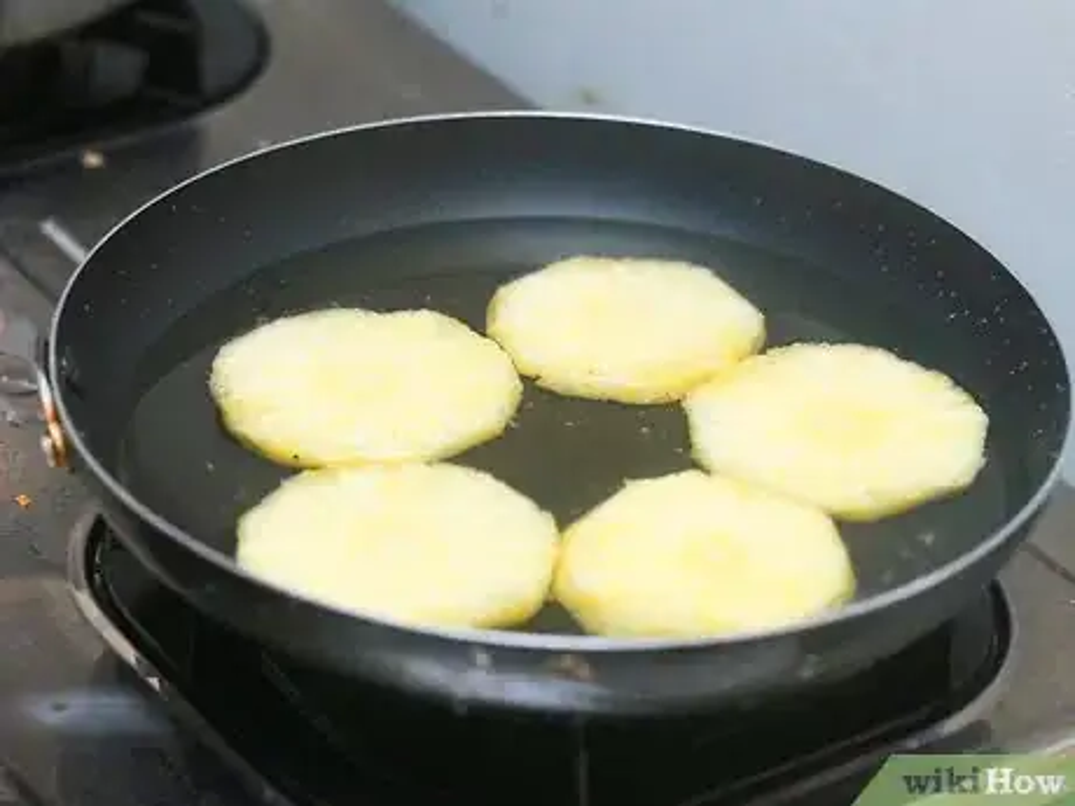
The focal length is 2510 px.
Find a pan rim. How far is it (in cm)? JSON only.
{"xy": [552, 636], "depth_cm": 64.2}
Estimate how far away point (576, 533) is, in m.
0.736
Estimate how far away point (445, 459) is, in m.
0.775
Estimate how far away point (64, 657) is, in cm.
73.2
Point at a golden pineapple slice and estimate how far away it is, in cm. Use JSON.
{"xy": [405, 545], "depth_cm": 72.0}
